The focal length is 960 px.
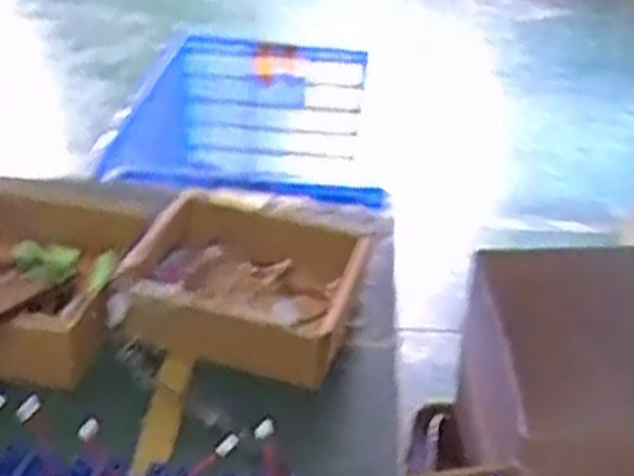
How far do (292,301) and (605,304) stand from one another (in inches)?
21.55

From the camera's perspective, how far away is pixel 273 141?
238.5 centimetres

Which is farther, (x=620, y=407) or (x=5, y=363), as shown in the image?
(x=620, y=407)

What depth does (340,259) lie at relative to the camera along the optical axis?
773 mm

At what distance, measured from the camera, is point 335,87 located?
6.880ft

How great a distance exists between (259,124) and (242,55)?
0.705 ft

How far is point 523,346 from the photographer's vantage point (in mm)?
1238

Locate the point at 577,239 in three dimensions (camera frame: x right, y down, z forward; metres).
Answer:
(0.687, 0.004, 2.502)

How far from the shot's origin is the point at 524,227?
2.36 metres

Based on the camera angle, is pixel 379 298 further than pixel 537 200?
No

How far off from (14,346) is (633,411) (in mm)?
865

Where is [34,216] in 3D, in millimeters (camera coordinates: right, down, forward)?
(-232, -18, 803)

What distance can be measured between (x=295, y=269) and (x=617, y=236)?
5.937 ft

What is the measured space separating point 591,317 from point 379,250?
1.499 ft

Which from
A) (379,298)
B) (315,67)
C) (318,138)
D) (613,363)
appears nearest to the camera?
(379,298)

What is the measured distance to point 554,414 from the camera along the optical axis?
1271mm

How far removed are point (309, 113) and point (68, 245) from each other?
1466 mm

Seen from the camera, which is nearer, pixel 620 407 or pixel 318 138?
pixel 620 407

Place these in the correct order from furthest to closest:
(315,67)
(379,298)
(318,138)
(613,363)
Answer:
(318,138), (315,67), (613,363), (379,298)

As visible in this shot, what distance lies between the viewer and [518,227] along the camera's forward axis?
2.36 metres

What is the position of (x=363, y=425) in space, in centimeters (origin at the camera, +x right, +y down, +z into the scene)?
(3.3, 13.4, 68.3)

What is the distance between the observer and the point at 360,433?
2.231 feet

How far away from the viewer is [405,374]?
178.9 cm
